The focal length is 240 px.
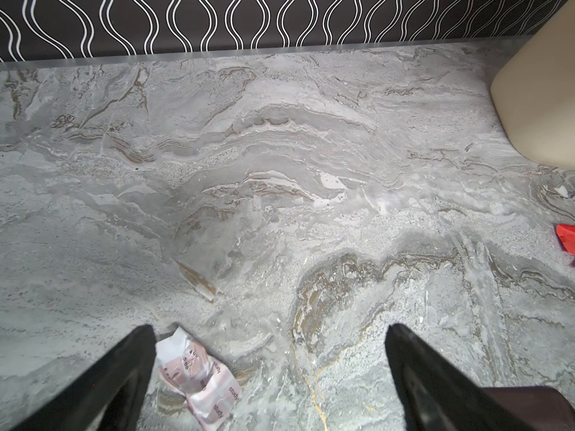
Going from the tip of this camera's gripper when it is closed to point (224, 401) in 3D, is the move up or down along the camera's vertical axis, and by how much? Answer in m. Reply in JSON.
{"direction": "down", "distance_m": 0.089}

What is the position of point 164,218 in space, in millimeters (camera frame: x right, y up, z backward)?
(-130, -2, -247)

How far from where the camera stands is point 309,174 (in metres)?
0.303

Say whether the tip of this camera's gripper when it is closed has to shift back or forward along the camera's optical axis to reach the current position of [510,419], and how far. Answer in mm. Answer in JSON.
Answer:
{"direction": "back", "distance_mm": 37}

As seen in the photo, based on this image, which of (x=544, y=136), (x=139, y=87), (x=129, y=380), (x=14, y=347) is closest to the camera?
(x=129, y=380)

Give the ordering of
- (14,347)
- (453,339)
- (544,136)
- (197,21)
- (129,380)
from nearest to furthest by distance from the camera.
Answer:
(129,380) < (14,347) < (453,339) < (197,21) < (544,136)

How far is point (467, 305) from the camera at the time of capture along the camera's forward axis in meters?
0.283

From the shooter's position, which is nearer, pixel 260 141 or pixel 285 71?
pixel 260 141

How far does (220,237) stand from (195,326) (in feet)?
0.267

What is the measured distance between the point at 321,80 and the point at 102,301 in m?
0.381

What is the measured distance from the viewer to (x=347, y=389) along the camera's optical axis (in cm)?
22.9

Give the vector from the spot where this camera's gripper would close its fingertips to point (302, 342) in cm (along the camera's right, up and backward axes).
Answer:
(2.0, -6.5, -13.8)

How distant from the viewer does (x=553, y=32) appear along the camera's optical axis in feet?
1.113

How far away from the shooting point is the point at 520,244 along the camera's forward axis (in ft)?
1.079

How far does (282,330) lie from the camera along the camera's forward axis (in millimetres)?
234

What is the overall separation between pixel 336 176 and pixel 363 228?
0.069 m

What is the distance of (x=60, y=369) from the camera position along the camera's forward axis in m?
0.188

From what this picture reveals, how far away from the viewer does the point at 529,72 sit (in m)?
0.368

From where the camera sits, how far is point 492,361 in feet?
0.875

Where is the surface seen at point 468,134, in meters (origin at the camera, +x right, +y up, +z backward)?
(0.281, 0.119, -0.389)

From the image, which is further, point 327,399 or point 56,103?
point 56,103

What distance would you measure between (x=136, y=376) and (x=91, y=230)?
0.677 ft

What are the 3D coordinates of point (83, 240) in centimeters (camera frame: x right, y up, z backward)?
(-19.8, -2.3, -22.3)

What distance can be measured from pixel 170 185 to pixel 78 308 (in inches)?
5.22

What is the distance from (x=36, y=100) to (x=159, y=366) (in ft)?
1.043

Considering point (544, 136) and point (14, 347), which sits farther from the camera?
point (544, 136)

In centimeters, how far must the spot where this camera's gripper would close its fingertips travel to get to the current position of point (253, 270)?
15.4
